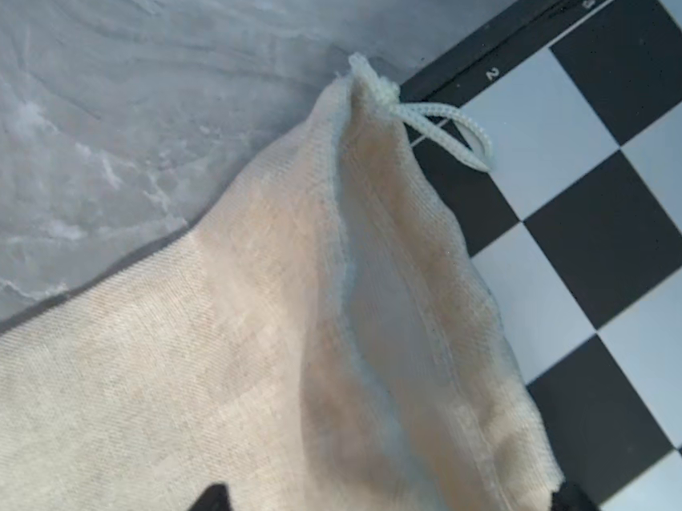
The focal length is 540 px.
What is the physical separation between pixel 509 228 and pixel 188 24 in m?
0.144

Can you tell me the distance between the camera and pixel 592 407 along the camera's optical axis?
5.87 inches

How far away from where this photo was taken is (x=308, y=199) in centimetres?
12.0

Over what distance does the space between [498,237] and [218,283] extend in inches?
3.69

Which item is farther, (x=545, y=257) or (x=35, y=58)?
(x=35, y=58)

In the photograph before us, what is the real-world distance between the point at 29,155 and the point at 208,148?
69 millimetres

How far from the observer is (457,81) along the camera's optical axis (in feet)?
0.518

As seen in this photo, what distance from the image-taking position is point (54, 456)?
20.6 centimetres

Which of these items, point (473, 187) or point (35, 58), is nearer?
point (473, 187)

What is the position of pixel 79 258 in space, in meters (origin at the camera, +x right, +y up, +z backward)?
(-0.096, 0.000, -0.211)

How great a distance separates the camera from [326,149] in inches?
4.66

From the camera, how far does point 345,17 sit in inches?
7.94

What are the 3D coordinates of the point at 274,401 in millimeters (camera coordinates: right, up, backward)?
(-20, -42, -178)

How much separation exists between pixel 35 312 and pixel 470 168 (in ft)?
0.543

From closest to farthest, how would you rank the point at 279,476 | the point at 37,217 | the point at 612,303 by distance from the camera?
1. the point at 612,303
2. the point at 279,476
3. the point at 37,217

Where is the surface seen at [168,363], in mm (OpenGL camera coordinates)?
(-60, -34, -201)

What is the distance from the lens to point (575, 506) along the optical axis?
0.079m

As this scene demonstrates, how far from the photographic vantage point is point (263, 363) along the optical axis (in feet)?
0.588

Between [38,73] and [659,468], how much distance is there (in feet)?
0.816

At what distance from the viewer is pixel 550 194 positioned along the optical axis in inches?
6.00

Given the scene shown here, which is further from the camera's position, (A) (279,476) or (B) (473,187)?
(A) (279,476)

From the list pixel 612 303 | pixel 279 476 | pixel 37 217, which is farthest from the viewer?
pixel 37 217

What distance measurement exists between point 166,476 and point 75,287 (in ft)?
0.235
